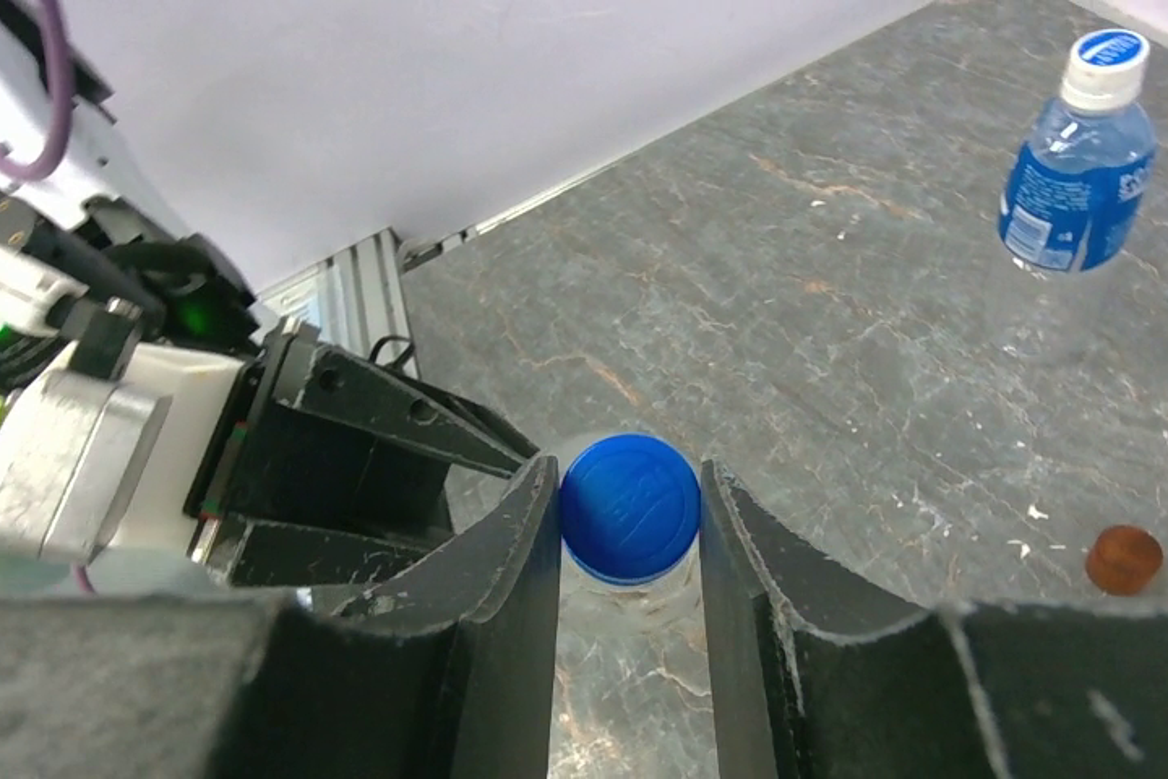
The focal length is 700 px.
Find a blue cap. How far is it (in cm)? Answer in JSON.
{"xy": [631, 494], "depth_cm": 13.3}
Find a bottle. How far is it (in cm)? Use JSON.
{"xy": [1081, 174], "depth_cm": 33.4}
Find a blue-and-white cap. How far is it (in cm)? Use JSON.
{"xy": [1110, 55], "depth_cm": 30.4}
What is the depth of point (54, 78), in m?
0.390
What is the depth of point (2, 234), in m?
0.206
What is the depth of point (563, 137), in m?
0.770
